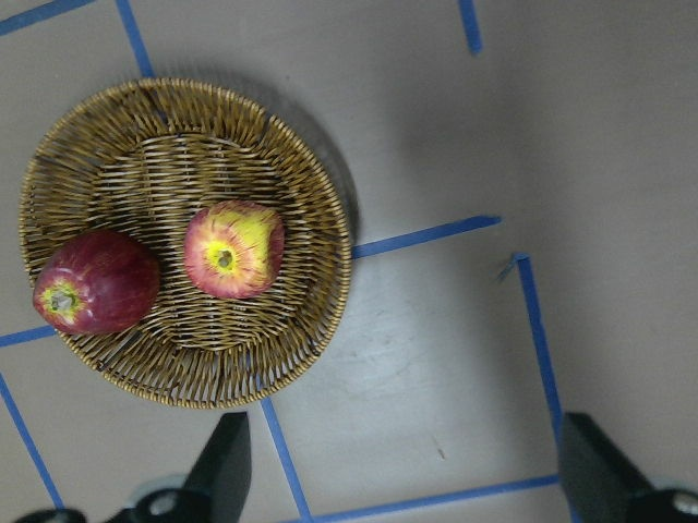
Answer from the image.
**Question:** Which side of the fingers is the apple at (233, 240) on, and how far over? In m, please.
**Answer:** left by 0.096 m

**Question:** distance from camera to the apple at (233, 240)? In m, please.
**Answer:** 0.330 m

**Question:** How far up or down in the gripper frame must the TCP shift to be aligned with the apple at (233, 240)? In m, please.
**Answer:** up by 0.016 m

